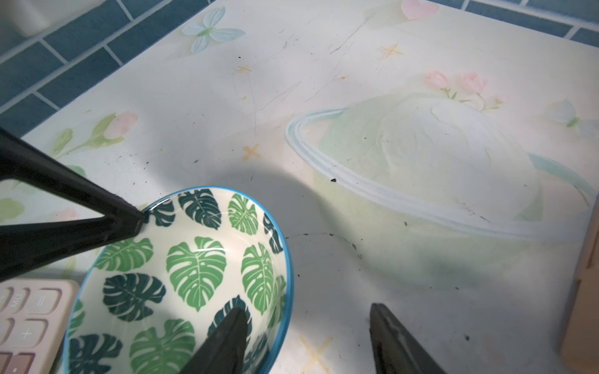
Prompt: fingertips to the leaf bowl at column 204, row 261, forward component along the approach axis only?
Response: 6 centimeters

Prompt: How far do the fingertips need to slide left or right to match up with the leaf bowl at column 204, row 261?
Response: 7 centimeters to the left

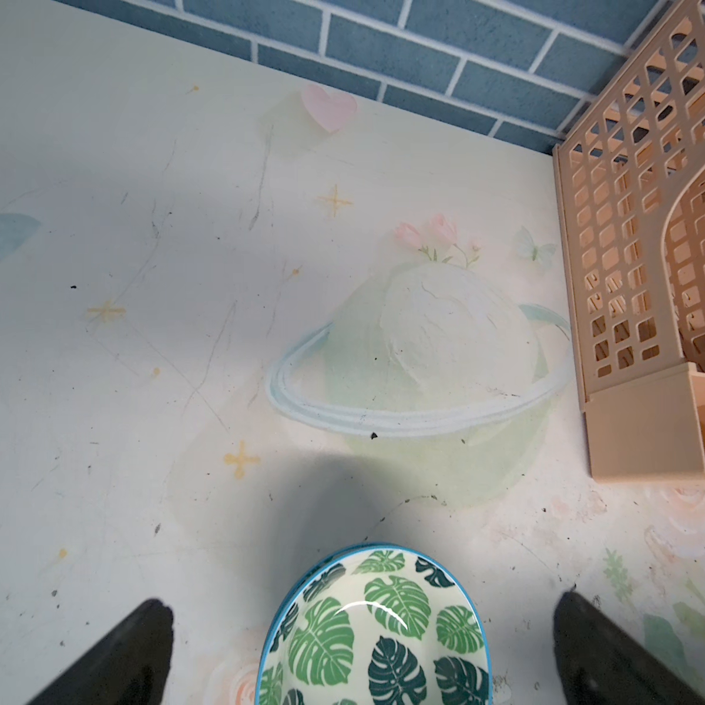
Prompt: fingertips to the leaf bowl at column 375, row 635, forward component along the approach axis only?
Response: 8 centimeters

